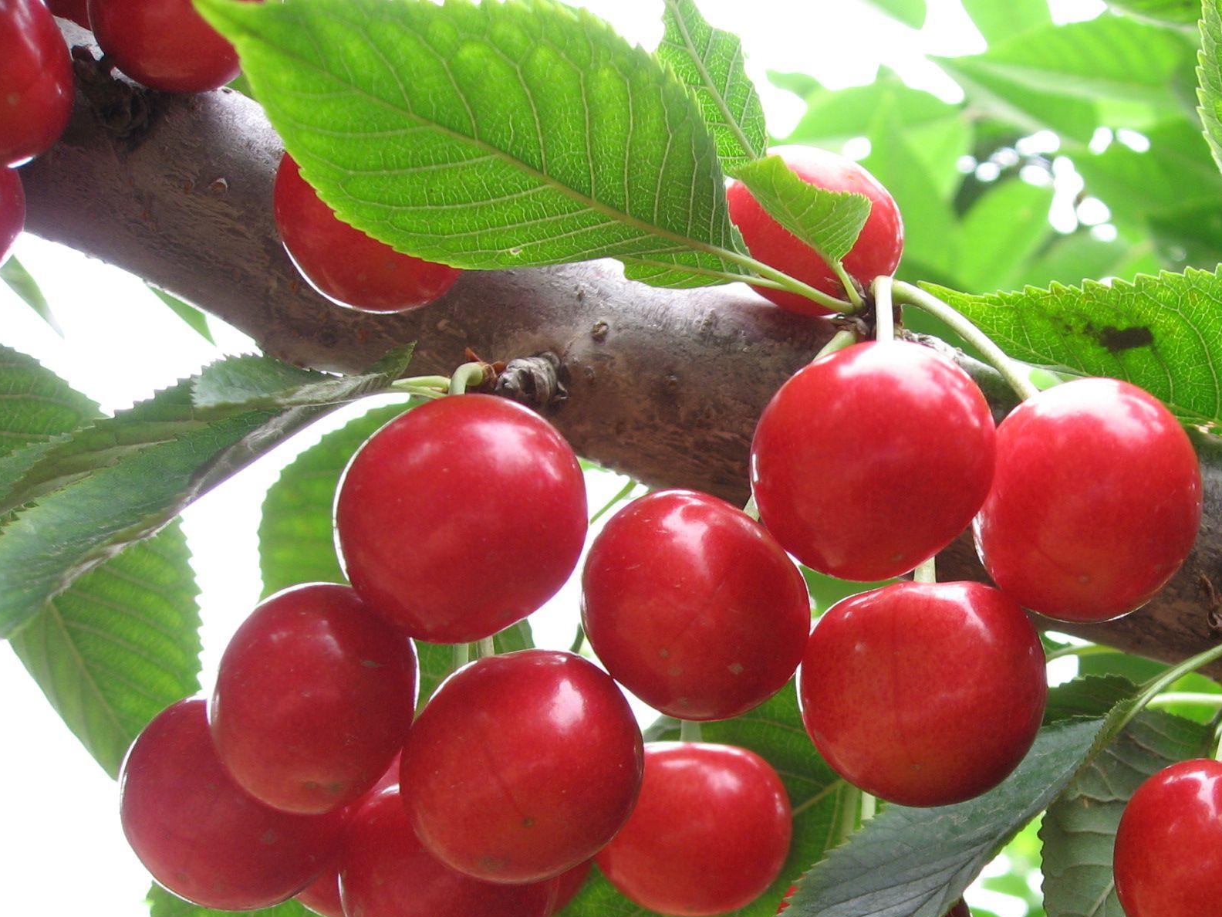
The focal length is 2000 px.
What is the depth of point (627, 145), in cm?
19.0
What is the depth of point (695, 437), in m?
0.228
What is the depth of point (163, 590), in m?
0.273
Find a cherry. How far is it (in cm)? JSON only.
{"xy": [462, 518], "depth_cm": 18.6}
